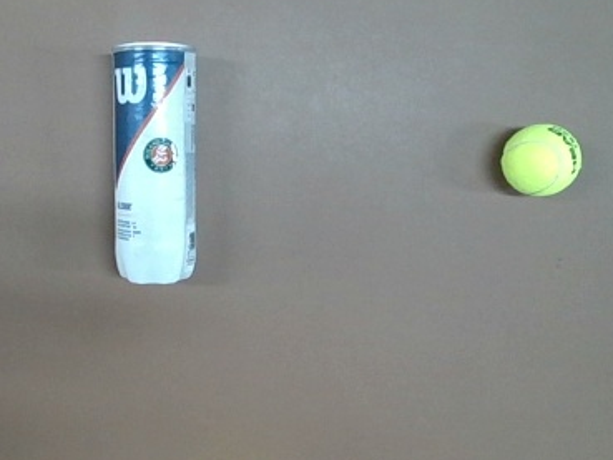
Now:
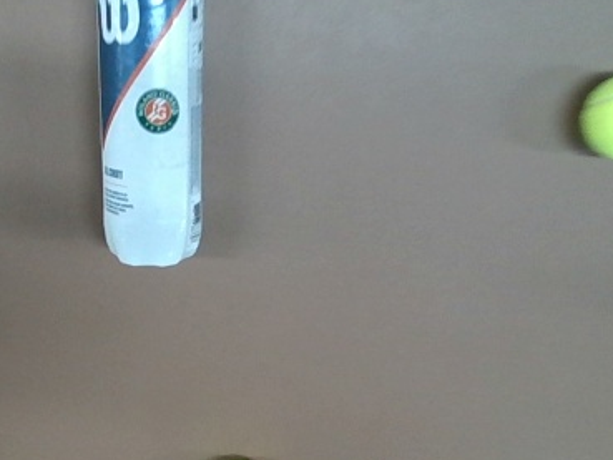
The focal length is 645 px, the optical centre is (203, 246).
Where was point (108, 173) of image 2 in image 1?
[120, 207]
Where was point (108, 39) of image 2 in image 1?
[122, 100]
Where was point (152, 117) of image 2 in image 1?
[156, 159]
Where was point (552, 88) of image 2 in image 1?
[474, 141]
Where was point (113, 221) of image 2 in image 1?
[124, 246]
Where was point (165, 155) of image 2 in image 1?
[167, 190]
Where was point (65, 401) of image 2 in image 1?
[77, 418]
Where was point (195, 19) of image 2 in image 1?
[189, 86]
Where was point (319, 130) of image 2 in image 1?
[290, 176]
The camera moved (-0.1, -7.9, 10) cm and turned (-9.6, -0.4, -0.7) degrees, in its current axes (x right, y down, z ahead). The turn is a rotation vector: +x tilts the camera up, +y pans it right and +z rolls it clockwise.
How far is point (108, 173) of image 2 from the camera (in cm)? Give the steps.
Match in image 1: (120, 207)
Lens distortion: small
Corrected for the turn = (120, 207) rotated by (9.6, 0.4, 0.7) degrees = (124, 95)
Disparity in y = 95 − 173 = -78 px
Pixels from centre = 95 − 246 = -151 px
Depth = (focal length × move down − pixels from centre × move ahead) ÷ disparity = (645 × (-7.9) − (-151) × 10) ÷ (-78) = (-5095.5 − (-1510)) ÷ (-78) = -3585.5 ÷ (-78) = 46.0 cm
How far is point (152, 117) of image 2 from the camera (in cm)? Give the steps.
Match in image 1: (156, 159)
Lens distortion: small
Corrected for the turn = (156, 159) rotated by (9.6, 0.4, 0.7) degrees = (161, 45)
Disparity in y = 45 − 117 = -72 px
Pixels from centre = 45 − 246 = -201 px
Depth = (focal length × move down − pixels from centre × move ahead) ÷ disparity = (645 × (-7.9) − (-201) × 10) ÷ (-72) = (-5095.5 − (-2010)) ÷ (-72) = -3085.5 ÷ (-72) = 42.9 cm
